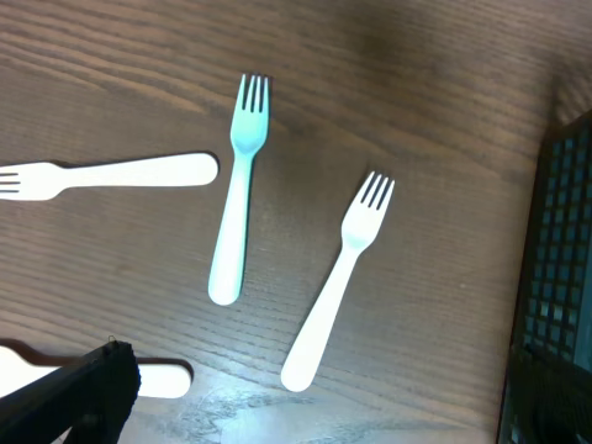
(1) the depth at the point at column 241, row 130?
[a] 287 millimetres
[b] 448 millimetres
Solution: a
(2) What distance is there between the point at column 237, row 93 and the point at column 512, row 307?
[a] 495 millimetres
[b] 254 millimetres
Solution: b
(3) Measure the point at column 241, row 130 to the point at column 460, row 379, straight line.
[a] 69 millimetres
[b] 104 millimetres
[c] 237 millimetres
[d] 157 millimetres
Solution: c
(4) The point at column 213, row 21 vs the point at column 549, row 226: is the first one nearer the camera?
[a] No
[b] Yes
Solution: a
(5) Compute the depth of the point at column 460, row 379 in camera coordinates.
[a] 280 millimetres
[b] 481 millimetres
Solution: a
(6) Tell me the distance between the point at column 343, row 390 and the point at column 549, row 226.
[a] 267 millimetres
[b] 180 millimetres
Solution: b
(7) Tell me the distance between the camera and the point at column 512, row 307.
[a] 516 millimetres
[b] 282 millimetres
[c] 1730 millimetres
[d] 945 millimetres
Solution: b
